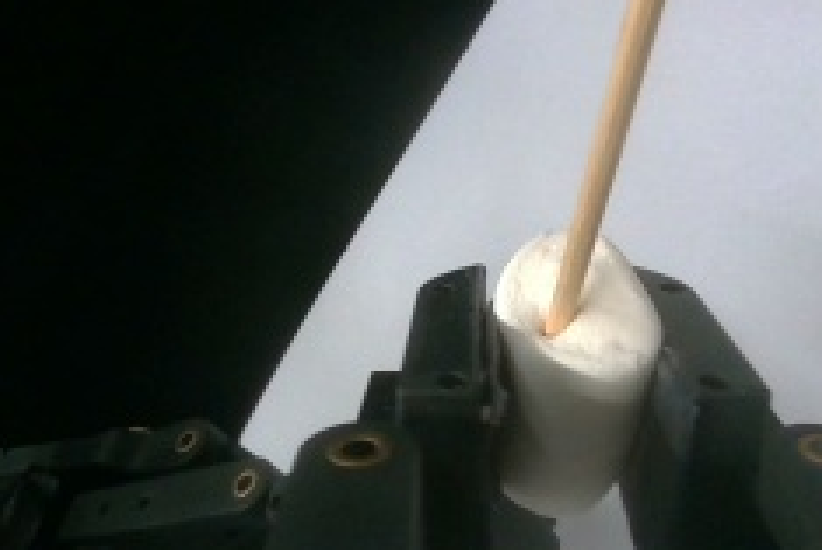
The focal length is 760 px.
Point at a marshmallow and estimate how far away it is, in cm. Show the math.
Pixel: (575, 373)
Opposite edges: (508, 374), (648, 374)
Size in the image = 648 - 508 = 140 px
Real size ≈ 1.6 cm
Distance from the camera = focal length * real size / size in the image = 760 * 1.6 / 140 = 8.7 cm
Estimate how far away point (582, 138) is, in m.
0.287
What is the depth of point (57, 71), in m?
0.843
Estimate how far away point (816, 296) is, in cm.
18.2
